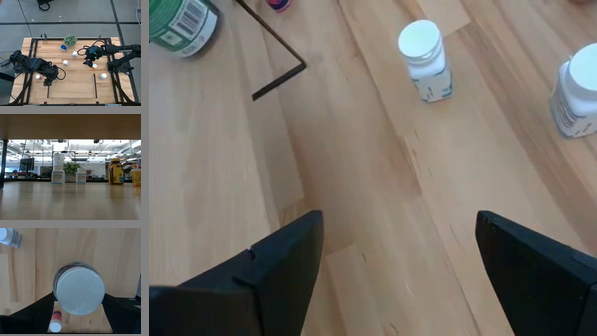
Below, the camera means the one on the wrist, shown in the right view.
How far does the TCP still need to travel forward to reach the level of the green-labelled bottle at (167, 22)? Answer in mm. 193
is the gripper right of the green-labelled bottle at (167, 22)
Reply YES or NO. YES
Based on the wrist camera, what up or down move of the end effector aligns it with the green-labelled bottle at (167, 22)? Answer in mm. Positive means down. -85
